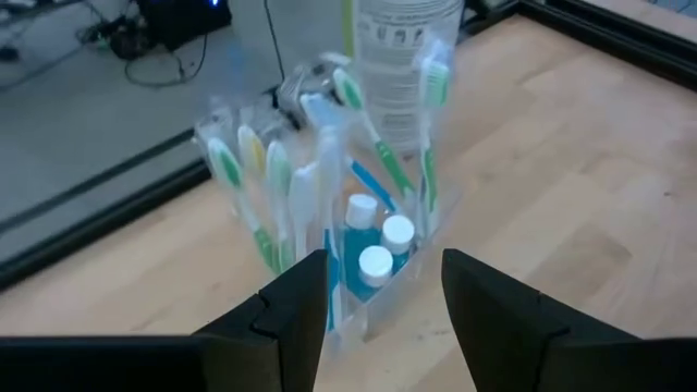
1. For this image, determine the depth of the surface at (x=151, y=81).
~1944 mm
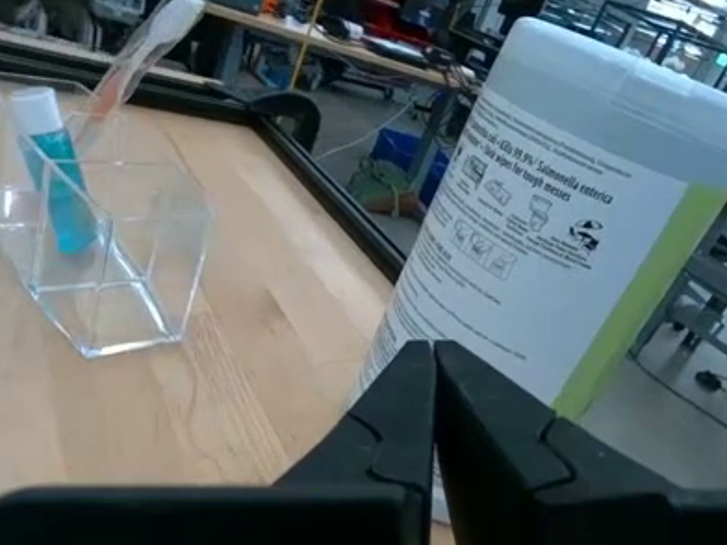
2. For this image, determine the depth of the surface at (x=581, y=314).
~224 mm
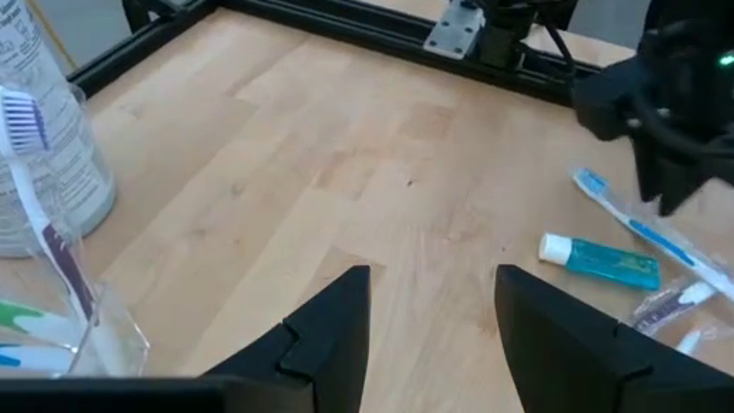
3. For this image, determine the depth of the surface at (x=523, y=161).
~447 mm
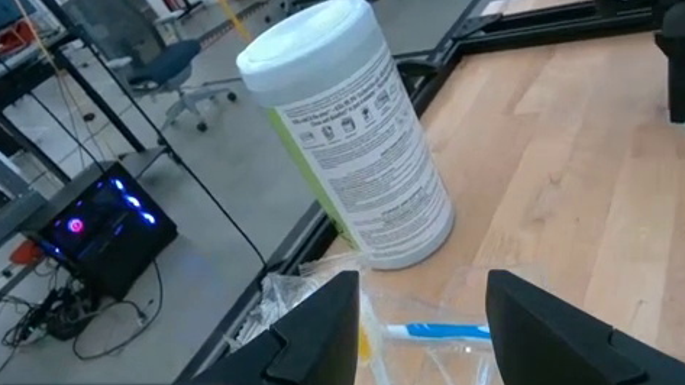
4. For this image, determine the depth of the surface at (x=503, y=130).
~507 mm
